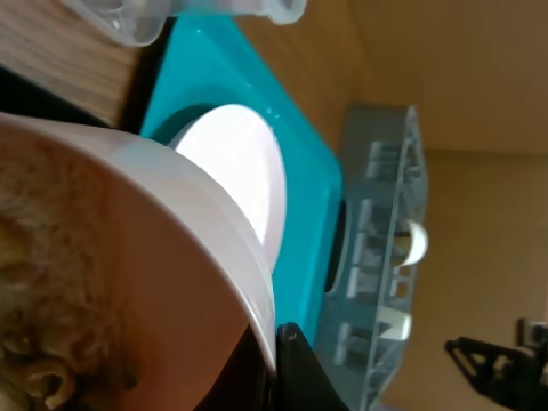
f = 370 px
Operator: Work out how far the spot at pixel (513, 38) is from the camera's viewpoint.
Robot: 57.6 centimeters.
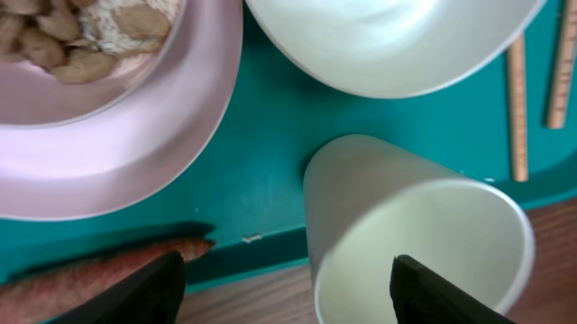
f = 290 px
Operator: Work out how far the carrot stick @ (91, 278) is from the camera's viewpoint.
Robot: 15.7 centimeters.
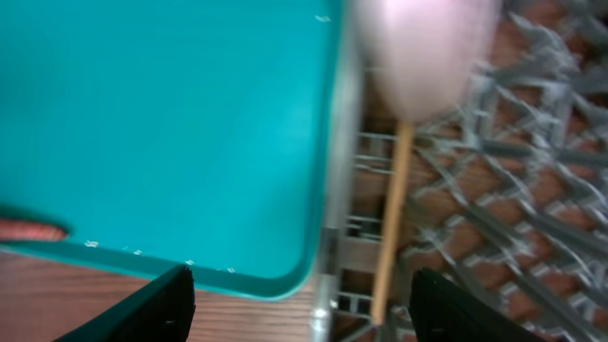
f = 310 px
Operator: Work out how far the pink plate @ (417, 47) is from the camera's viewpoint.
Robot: 10.4 centimeters.
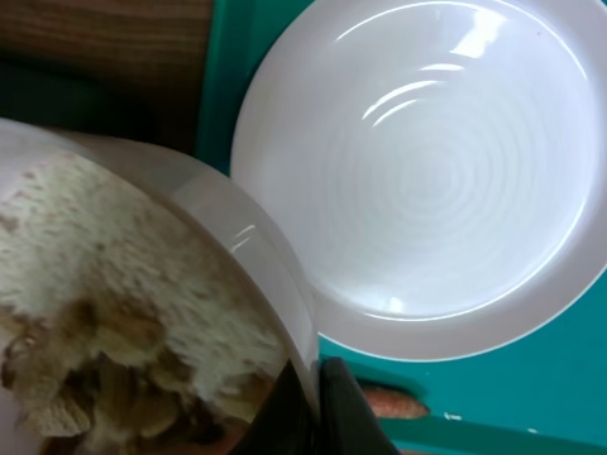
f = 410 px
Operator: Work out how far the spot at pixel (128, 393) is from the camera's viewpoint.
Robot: 10.6 centimeters.
